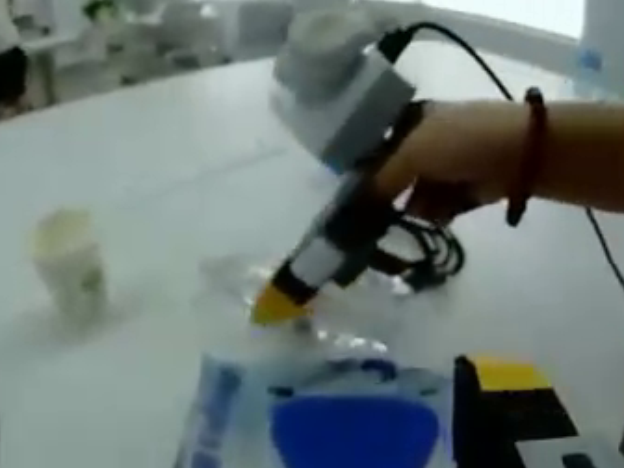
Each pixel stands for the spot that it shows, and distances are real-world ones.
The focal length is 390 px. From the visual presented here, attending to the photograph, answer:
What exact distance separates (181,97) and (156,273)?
2.036 ft

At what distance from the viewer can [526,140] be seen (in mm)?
145

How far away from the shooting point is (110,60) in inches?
99.57

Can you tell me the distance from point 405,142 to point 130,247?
0.307 meters

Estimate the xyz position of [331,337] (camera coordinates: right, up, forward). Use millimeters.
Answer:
(18, -81, 307)

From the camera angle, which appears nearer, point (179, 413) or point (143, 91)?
point (179, 413)

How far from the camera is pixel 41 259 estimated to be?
0.782ft

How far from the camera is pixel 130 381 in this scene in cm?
25.1

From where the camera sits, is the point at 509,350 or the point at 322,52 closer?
the point at 322,52

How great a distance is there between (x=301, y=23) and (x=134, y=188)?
1.244 feet

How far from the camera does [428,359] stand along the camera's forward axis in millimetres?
293

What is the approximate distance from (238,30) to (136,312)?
90.79 inches

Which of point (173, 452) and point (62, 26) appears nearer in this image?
point (173, 452)

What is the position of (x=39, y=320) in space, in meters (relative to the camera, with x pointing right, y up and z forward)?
(-0.232, -0.083, 0.281)

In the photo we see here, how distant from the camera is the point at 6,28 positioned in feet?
5.350

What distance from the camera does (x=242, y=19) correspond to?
7.033ft

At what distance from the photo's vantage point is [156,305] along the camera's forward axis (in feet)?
1.041

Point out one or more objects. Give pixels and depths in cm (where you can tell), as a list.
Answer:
- clear bottle [327, 316]
- blue-and-white packet [327, 437]: 22.6 cm
- paper cup [69, 260]: 24.8 cm
